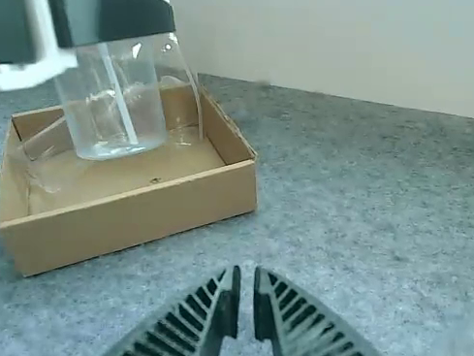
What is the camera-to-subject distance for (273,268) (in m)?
0.26

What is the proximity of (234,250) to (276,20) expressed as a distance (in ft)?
0.89

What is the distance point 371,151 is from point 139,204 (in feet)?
0.65

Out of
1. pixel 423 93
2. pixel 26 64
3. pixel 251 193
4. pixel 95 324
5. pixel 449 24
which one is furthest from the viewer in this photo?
pixel 423 93

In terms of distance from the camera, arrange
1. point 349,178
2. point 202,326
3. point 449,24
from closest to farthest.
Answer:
point 202,326
point 349,178
point 449,24

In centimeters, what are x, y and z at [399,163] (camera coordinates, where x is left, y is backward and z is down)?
(-13.0, -34.1, -1.2)

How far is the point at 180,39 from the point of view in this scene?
0.52 m

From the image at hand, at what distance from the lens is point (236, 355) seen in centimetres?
21.5

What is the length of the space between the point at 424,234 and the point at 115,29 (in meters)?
0.22

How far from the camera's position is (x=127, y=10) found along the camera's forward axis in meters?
0.16

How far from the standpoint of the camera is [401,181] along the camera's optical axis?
323mm

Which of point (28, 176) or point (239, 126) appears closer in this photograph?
point (28, 176)

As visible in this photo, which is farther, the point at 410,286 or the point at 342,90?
the point at 342,90

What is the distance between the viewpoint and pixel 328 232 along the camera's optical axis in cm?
28.3

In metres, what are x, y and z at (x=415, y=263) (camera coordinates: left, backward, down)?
(-0.107, -0.255, 0.051)

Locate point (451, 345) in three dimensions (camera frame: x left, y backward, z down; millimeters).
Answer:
(-107, -208, 84)

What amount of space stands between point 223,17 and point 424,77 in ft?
0.72

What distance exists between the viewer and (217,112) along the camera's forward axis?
34.6cm

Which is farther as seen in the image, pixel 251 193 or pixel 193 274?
pixel 251 193

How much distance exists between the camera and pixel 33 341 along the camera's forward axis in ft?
0.76

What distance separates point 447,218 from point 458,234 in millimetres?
17

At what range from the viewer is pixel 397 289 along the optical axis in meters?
0.24

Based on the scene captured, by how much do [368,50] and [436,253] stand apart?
0.750ft
